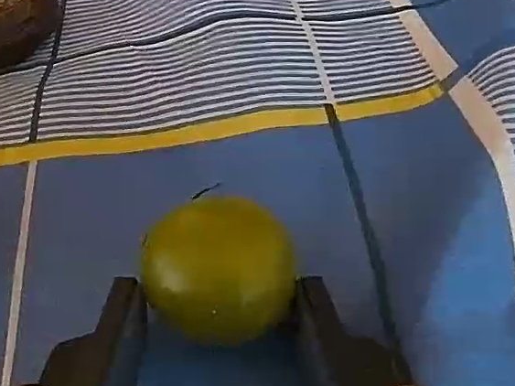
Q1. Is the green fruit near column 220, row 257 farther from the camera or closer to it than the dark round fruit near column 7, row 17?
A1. Closer

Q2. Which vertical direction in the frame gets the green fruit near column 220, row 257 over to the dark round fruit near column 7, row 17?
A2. Up

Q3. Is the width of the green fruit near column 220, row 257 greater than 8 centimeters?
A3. Nope

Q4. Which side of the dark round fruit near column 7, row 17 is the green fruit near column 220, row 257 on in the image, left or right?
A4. Right

